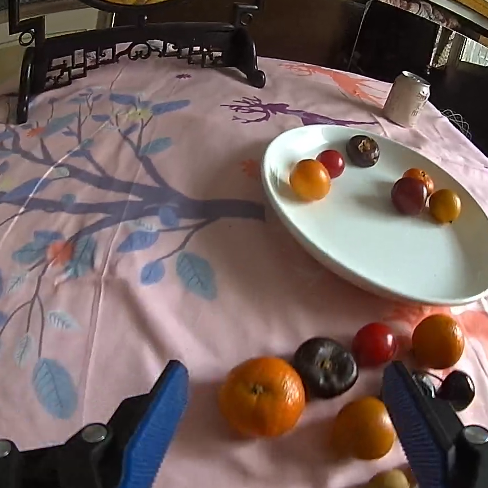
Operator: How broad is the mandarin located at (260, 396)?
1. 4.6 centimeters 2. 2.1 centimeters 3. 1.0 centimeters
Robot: 1
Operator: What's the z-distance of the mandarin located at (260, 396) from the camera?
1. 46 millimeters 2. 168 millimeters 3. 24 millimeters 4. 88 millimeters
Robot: 2
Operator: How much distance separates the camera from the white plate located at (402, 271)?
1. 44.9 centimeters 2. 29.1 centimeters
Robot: 2
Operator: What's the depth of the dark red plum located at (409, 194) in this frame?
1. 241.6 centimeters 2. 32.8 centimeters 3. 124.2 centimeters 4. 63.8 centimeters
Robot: 2
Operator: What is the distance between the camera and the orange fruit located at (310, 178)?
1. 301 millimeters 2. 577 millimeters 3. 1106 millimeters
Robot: 1
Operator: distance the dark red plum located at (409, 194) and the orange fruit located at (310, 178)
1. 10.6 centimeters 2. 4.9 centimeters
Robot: 1
